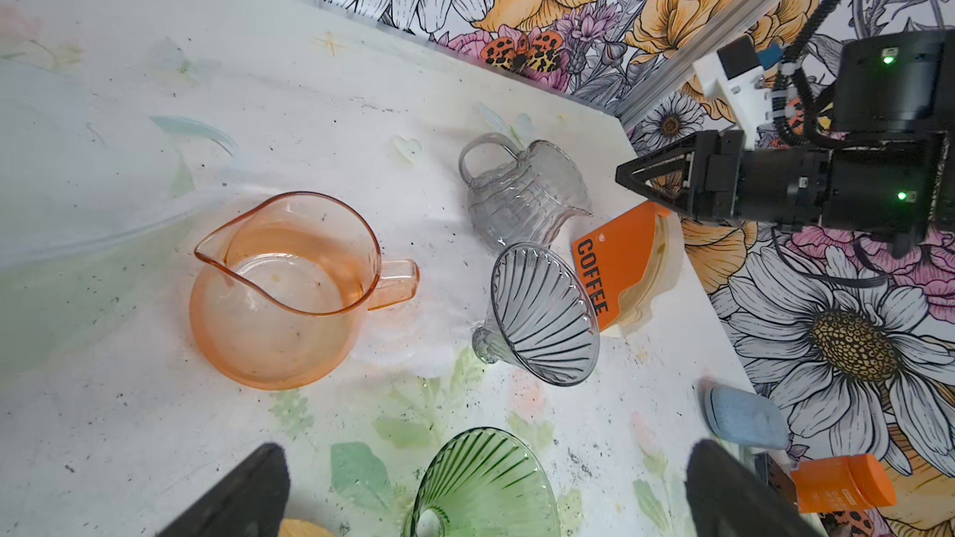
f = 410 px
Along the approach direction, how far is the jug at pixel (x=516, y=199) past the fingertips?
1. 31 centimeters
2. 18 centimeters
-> 1. 31 centimeters
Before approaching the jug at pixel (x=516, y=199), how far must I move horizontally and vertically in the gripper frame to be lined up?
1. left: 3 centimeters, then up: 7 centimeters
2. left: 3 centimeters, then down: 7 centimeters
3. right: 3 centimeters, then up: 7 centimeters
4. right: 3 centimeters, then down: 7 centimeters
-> 4. right: 3 centimeters, then down: 7 centimeters
